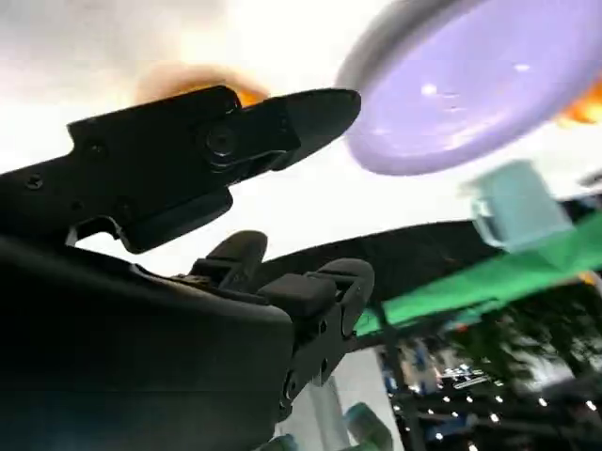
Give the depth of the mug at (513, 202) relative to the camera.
45.0 cm.
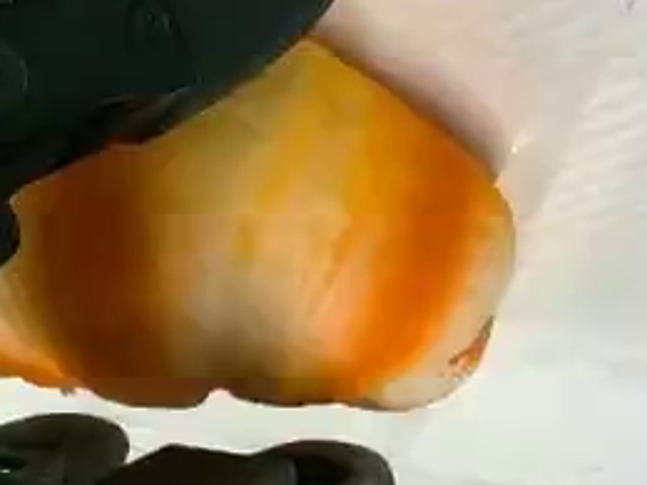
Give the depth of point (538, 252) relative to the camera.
17.8 cm.
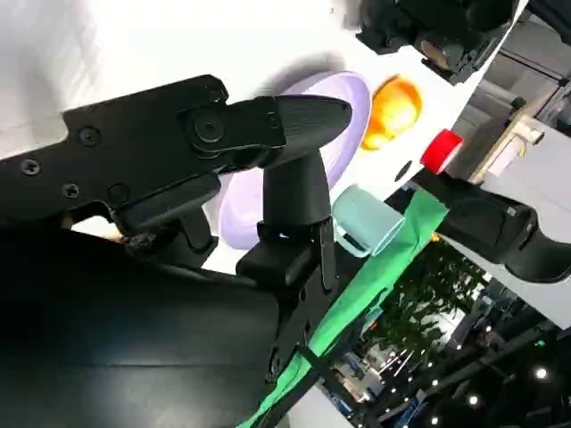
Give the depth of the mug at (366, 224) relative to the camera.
53.0 cm.
